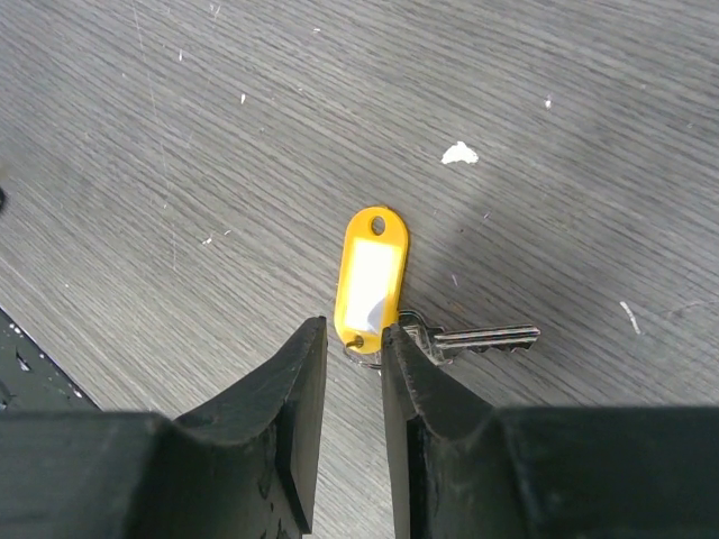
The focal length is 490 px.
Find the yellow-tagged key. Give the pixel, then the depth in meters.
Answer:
(476,335), 0.146 meters

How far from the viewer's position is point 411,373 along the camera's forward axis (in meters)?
0.10

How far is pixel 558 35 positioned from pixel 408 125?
0.05 metres

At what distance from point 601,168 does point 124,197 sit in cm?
18.6

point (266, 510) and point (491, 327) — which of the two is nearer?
point (266, 510)

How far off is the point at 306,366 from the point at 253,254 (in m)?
0.09

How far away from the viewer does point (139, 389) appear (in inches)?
8.87

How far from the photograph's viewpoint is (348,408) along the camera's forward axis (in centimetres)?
17.3

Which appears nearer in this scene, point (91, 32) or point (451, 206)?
point (451, 206)

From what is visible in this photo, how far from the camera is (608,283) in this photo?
129 millimetres

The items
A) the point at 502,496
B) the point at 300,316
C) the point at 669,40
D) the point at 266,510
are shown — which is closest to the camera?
the point at 502,496

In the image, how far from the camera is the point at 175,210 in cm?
19.8

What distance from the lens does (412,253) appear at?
0.503 ft

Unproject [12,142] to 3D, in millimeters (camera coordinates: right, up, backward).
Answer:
(-173, 64, -242)

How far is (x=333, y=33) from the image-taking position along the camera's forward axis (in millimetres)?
155

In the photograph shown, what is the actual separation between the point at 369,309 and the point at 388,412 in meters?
0.04

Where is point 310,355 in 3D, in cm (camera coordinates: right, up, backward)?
(-1.2, -2.0, -11.5)

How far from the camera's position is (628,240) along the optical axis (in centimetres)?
12.6
